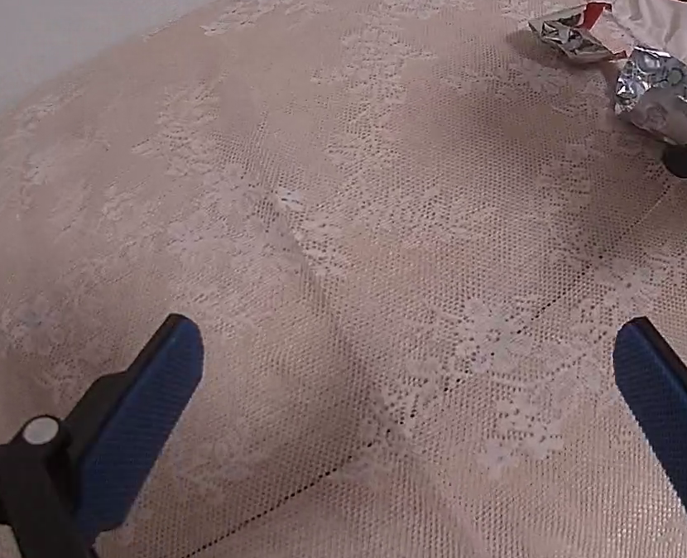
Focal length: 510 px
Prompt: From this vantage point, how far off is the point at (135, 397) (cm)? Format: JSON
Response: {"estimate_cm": 9.0}

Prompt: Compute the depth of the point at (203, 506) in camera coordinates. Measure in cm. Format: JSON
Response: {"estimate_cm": 19.4}

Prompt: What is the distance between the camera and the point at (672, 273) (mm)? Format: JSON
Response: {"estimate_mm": 217}

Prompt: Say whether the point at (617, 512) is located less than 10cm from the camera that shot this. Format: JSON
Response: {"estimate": false}

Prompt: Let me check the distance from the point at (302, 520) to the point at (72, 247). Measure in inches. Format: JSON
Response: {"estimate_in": 6.9}

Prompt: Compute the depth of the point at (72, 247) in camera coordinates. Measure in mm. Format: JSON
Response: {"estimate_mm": 244}

